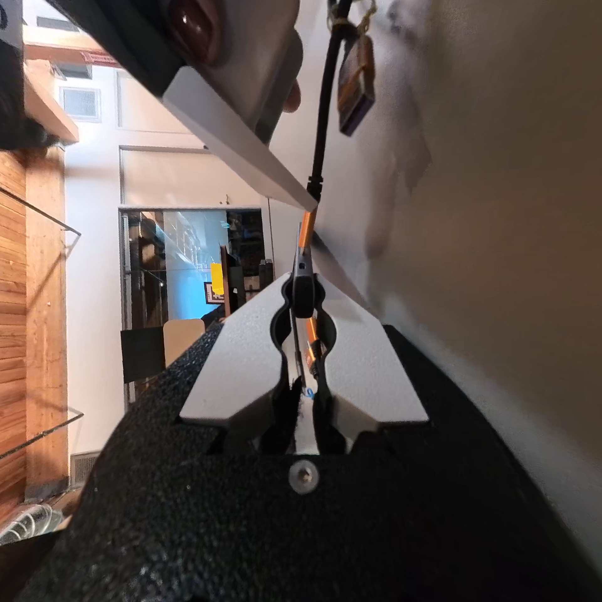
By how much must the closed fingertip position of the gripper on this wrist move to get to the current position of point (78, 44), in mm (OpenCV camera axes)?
(-2203, -2526, 2349)

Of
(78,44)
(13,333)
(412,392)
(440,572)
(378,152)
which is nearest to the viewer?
(440,572)

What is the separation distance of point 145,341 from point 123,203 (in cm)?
327.6

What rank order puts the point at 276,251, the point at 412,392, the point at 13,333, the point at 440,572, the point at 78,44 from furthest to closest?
the point at 13,333 > the point at 78,44 > the point at 276,251 > the point at 412,392 > the point at 440,572

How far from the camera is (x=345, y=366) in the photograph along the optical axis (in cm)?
7.8

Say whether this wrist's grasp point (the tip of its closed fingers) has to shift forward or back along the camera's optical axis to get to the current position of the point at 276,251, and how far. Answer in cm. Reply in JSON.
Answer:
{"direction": "forward", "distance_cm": 27.5}

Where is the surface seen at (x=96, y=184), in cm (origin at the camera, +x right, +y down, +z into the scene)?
(-293.5, -166.4, 361.8)

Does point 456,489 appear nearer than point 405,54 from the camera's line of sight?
Yes

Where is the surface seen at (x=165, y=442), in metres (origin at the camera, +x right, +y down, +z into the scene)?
(-0.031, 0.033, 0.059)

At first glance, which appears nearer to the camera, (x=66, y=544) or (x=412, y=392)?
(x=66, y=544)

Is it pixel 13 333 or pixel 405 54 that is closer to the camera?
pixel 405 54

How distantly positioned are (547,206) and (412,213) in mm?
41

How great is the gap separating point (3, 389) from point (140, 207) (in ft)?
8.778

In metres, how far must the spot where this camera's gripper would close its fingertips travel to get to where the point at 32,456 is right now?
4.688

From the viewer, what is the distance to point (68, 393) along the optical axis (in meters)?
3.258

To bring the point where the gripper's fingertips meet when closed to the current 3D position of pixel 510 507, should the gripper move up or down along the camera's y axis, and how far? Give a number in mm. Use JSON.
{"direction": "down", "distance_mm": 55}

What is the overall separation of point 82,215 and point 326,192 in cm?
469.2

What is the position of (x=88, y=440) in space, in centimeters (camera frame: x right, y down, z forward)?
(-273.2, 178.6, 324.4)

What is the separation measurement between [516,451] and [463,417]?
0.011 m

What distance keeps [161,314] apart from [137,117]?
303.4cm

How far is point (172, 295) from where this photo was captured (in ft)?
12.268

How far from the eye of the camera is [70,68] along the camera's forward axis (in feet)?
11.843

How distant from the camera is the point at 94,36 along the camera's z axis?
73mm

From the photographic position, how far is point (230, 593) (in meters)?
0.037

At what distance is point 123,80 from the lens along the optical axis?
12.702ft

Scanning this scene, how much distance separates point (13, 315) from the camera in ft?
9.821

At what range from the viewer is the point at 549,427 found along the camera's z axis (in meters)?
0.051
